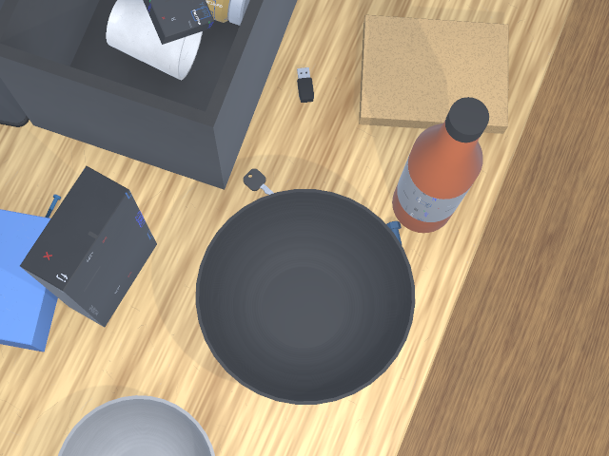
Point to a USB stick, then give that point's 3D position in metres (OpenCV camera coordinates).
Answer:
[304,85], at (0.000, -0.141, 0.942)

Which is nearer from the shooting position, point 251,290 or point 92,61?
point 251,290

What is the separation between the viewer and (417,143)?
2.580ft

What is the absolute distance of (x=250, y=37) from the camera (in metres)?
0.788

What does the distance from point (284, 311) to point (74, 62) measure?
0.329 m

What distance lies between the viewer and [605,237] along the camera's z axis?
1.570 m

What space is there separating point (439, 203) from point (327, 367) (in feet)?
0.599

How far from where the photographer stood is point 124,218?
762 millimetres

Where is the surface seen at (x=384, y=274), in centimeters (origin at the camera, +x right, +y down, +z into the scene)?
(7.4, 4.2, 87.1)

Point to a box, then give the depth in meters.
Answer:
(431, 70), 0.937 meters

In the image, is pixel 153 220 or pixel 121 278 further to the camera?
pixel 153 220

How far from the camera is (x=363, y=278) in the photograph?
2.917 feet

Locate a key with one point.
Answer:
[256,181]

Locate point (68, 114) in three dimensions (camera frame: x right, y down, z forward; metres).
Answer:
(-0.214, -0.103, 0.859)

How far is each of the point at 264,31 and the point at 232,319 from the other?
26.2 centimetres

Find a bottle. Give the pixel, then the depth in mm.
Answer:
(442, 168), 762 mm

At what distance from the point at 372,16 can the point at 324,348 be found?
33.5cm

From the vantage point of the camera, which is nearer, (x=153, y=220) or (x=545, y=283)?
(x=153, y=220)

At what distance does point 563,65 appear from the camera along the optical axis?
164.8 centimetres

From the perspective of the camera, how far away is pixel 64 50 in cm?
91.9

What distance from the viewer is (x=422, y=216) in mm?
864
